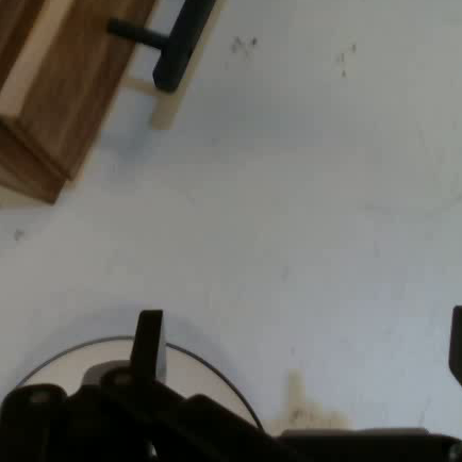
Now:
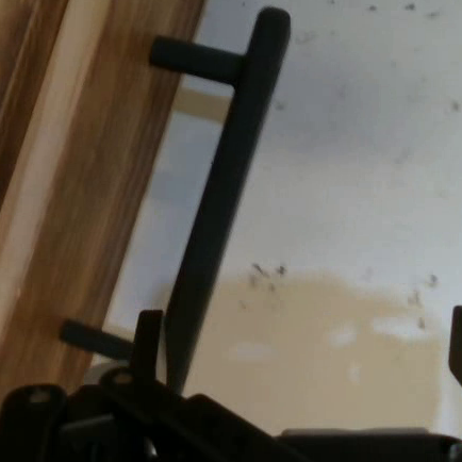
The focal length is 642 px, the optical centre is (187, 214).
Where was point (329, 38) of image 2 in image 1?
out of view
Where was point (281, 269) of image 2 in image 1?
[254, 40]
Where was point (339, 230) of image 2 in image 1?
[295, 16]
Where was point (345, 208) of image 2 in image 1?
[301, 3]
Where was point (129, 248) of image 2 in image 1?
[147, 26]
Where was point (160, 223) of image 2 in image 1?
[171, 10]
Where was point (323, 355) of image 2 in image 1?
[277, 93]
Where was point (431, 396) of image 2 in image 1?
[347, 117]
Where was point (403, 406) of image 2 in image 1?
[329, 123]
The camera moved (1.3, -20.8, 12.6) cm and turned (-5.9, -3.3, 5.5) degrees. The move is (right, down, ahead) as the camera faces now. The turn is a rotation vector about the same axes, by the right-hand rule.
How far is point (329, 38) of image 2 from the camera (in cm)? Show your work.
Same point in image 1: out of view, so can't triangulate
Depth ~ 34.1 cm
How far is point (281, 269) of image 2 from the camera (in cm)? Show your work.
Same point in image 1: (254, 40)
Lens distortion: small
Without the rotation = (254, 40) rotated by (5.9, 3.3, -5.5) degrees = (274, -43)
Disparity in y = -43 - 269 = -312 px
Pixels from centre = -43 - 214 = -257 px
Depth = (focal length * move down - pixels from centre * move ahead) / disparity = (642 * (-20.8) - (-257) * 12.6) / (-312) = (-13353.6 - (-3238.2)) / (-312) = -10115.4 / (-312) = 32.4 cm
